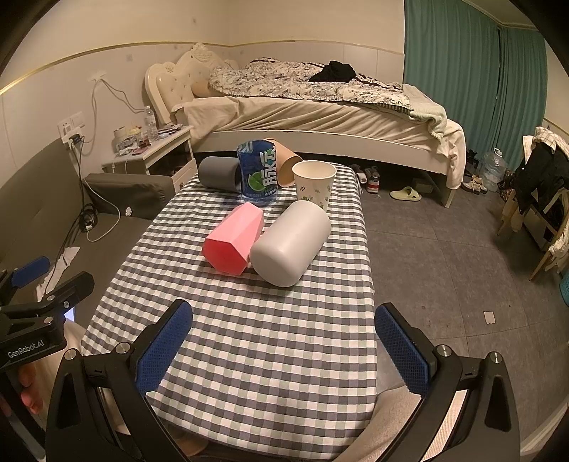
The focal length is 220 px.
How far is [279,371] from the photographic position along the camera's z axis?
19.7 cm

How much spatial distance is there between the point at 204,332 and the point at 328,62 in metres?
2.785

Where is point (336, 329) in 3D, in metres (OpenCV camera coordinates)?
(0.060, 0.103, 0.228)

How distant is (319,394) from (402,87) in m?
2.264

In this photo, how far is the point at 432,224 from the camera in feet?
3.710

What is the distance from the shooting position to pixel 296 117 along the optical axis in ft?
3.644

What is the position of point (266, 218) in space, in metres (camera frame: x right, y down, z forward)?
(-0.030, -0.036, 0.375)

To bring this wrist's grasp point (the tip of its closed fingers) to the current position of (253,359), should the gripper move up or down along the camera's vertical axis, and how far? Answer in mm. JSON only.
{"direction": "down", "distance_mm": 91}

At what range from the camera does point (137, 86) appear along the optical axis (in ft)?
3.005

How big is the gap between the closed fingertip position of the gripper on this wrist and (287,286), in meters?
0.130

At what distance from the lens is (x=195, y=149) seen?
1307 millimetres

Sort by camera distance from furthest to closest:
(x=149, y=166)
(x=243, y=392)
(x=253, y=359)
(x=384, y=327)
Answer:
1. (x=149, y=166)
2. (x=253, y=359)
3. (x=243, y=392)
4. (x=384, y=327)

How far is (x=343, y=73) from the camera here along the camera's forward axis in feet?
4.457

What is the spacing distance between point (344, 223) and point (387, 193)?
119.7 cm

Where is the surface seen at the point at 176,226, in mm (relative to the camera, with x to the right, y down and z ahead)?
(-194, -22, 363)

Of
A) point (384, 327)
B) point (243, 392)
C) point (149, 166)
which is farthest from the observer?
point (149, 166)

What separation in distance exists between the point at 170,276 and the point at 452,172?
1.525 metres

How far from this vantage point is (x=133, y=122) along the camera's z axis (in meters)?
1.021

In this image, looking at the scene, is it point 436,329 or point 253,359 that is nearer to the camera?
point 253,359

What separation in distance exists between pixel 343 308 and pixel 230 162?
324 mm

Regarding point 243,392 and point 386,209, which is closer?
point 243,392

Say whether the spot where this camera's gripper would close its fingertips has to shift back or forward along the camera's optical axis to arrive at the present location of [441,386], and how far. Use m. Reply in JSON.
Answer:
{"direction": "back", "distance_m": 0.085}

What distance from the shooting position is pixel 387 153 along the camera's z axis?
3.684ft

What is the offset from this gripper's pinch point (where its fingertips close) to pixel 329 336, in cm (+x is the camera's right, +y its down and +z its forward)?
(4.9, 7.2, 9.5)

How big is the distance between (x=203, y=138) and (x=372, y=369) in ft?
4.782

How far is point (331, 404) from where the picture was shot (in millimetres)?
167
